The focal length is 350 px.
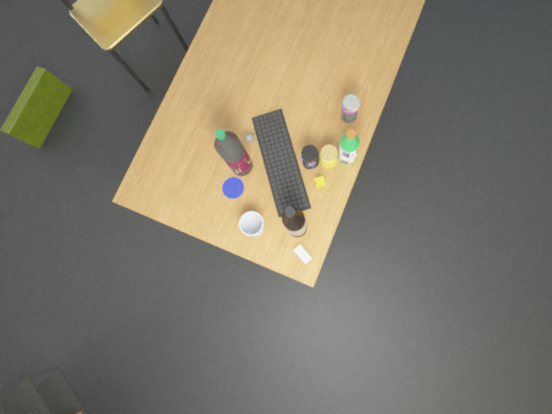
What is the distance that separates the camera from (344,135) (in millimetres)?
1187

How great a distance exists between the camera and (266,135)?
4.580 ft

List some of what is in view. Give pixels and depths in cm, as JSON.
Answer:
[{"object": "jar", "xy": [329, 156], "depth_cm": 125.9}, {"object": "cup", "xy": [252, 223], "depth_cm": 133.8}, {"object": "bottle", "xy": [348, 147], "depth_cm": 118.9}]

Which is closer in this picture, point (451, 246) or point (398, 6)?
point (398, 6)

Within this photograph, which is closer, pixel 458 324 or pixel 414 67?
pixel 458 324

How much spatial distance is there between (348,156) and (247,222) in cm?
44.6

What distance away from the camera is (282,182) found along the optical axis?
1.344 meters

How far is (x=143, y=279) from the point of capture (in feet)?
6.829

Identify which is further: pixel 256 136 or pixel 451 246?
pixel 451 246

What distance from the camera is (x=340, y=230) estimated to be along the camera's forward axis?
198.4cm

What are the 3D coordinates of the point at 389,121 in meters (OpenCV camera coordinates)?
(0.681, -0.515, 2.086)

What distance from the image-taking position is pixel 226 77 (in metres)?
1.500

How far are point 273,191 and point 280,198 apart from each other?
0.039 m

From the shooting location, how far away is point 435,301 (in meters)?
1.836

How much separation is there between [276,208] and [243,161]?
0.709 ft

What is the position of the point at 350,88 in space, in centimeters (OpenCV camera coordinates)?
(30.3, -48.1, 141.0)

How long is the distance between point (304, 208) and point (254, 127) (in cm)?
39.7

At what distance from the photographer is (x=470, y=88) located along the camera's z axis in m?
2.062
